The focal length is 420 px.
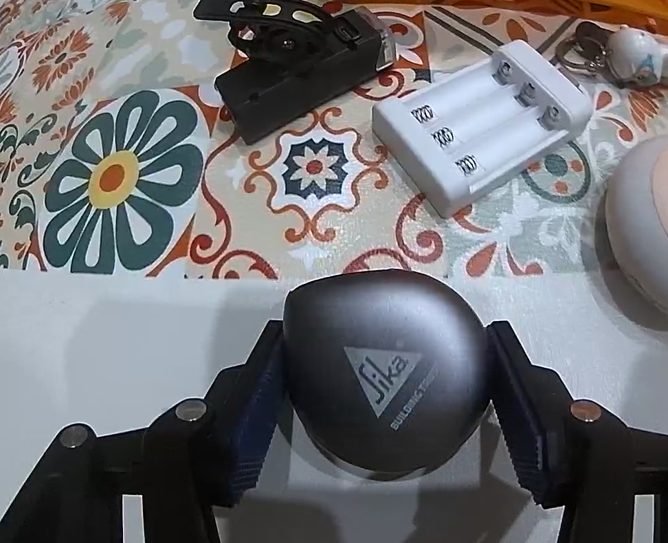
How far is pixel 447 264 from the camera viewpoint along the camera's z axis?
135mm

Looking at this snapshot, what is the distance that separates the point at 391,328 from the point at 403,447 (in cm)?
2.8

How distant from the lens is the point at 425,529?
0.360 ft

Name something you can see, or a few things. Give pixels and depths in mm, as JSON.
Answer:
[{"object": "white battery charger", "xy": [481, 124], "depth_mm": 142}, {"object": "black clip", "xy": [289, 58], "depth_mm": 138}, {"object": "bench", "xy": [49, 375], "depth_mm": 141}, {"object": "grey pebble-shaped case", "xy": [386, 375], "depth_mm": 94}]

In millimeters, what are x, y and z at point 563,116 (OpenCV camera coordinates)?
(84, -56, 131)

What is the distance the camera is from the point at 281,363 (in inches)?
4.16

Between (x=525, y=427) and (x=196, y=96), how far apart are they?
0.591 ft

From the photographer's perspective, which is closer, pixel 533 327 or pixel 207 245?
pixel 533 327

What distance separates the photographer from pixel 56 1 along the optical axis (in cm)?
24.8

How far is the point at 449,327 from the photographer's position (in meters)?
0.097

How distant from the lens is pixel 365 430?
0.303 ft

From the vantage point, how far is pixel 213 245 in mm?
148

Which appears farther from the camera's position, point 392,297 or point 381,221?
point 381,221

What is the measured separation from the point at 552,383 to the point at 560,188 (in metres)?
0.086

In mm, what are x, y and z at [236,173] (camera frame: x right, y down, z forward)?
(-38, -37, 157)

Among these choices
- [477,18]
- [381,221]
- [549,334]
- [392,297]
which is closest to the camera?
[392,297]

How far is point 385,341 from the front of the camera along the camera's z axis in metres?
0.097

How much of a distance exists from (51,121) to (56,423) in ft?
0.521
